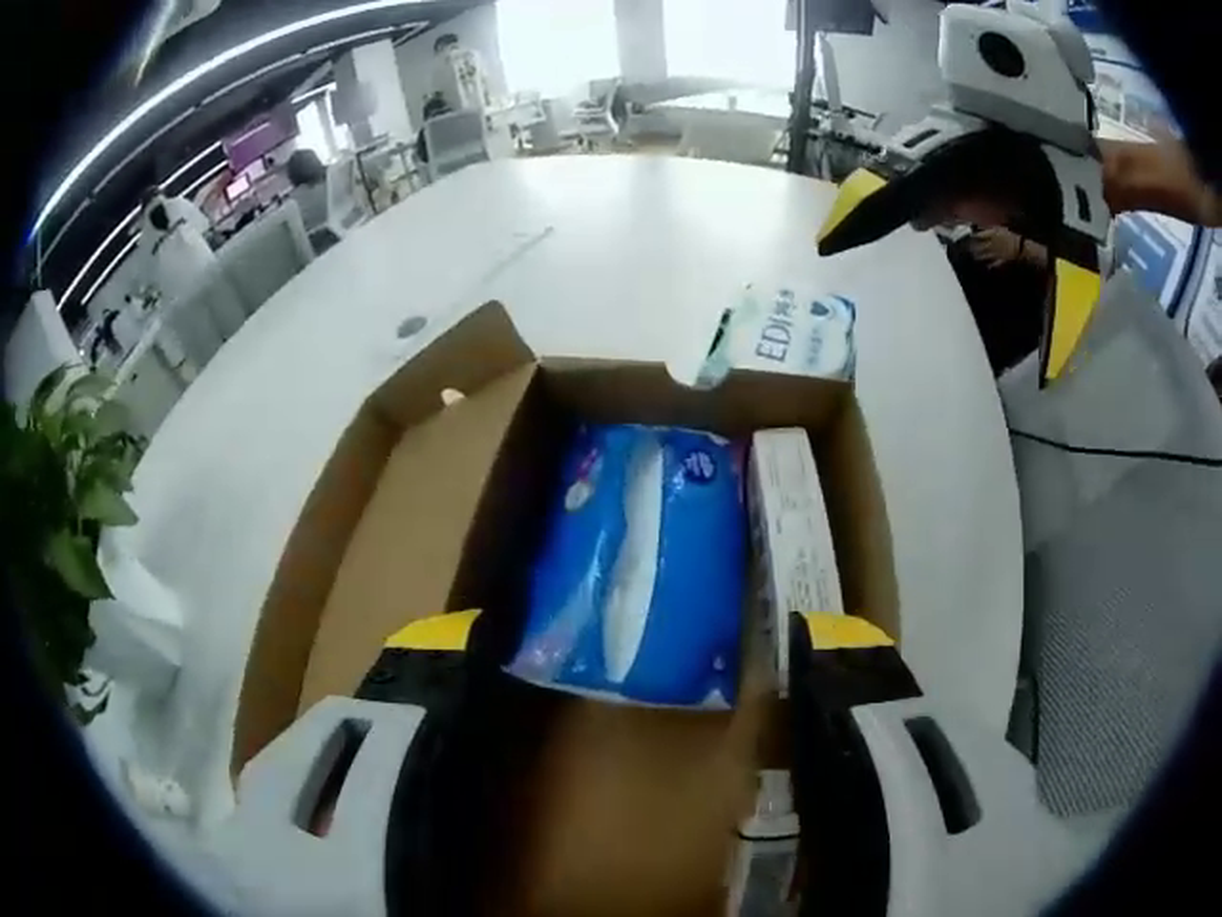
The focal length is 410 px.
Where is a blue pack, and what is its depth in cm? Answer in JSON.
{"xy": [638, 577], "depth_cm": 15.1}
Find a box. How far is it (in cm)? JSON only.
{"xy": [795, 577], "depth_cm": 14.2}
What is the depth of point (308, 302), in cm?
49.2
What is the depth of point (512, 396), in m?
0.182
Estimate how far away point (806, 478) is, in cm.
16.8
